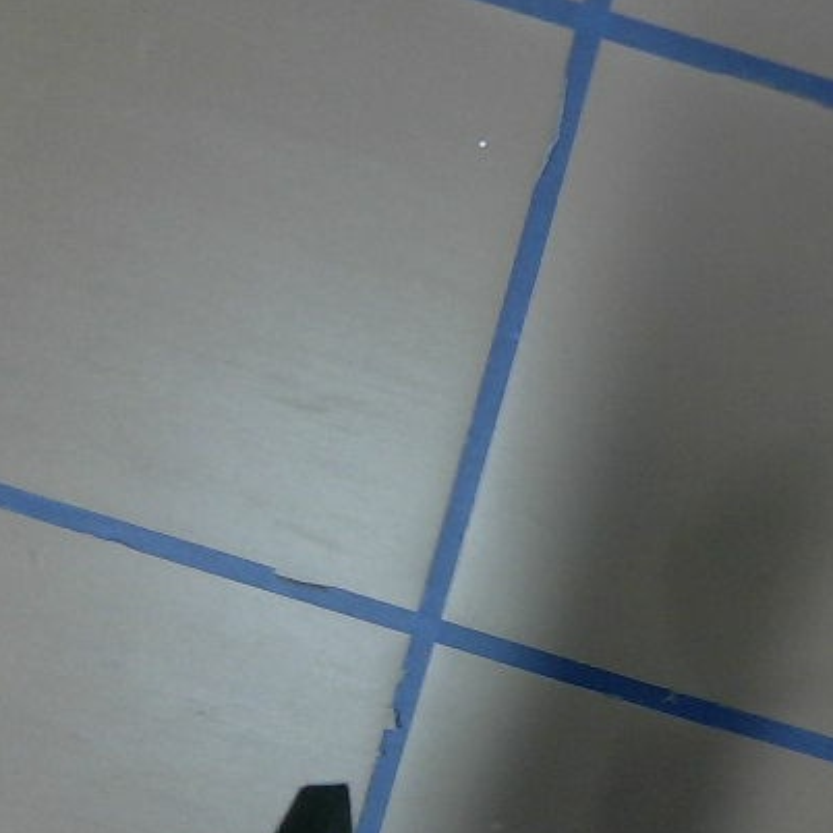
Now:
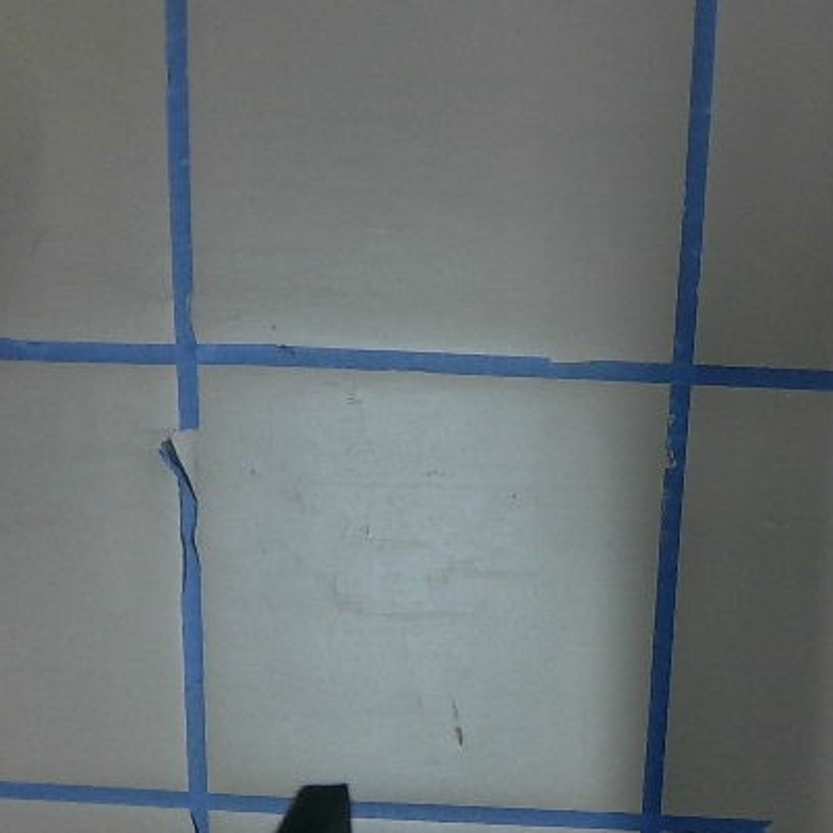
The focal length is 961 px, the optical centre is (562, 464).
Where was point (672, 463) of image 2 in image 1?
[395, 723]
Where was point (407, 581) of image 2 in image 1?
[54, 777]
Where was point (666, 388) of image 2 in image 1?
[404, 638]
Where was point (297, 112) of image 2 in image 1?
[39, 213]
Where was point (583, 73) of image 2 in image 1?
[383, 256]
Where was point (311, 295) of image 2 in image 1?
[11, 425]
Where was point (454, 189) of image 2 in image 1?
[204, 349]
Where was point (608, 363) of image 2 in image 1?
[341, 592]
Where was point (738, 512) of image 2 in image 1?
[457, 800]
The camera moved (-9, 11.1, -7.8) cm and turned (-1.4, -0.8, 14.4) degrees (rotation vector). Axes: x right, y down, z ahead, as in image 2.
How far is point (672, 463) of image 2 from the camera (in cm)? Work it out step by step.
Match in image 1: (395, 723)
Lens distortion: small
Without the rotation = (395, 723) rotated by (1.4, 0.8, -14.4) degrees = (476, 729)
Disparity in y = 729 − 463 = 266 px
Pixels from centre = 729 − 464 = 265 px
Depth = (focal length × move down − pixels from centre × move ahead) ÷ disparity = (961 × 11.1 − 265 × (-7.8)) ÷ 266 = (10667.1 − (-2067)) ÷ 266 = 12734.1 ÷ 266 = 47.9 cm
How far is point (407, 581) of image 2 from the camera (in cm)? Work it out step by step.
Match in image 1: (54, 777)
Lens distortion: small
Without the rotation = (54, 777) rotated by (1.4, 0.8, -14.4) degrees = (165, 862)
Disparity in y = 862 − 581 = 281 px
Pixels from centre = 862 − 464 = 398 px
Depth = (focal length × move down − pixels from centre × move ahead) ÷ disparity = (961 × 11.1 − 398 × (-7.8)) ÷ 281 = (10667.1 − (-3104.4)) ÷ 281 = 13771.5 ÷ 281 = 49.0 cm
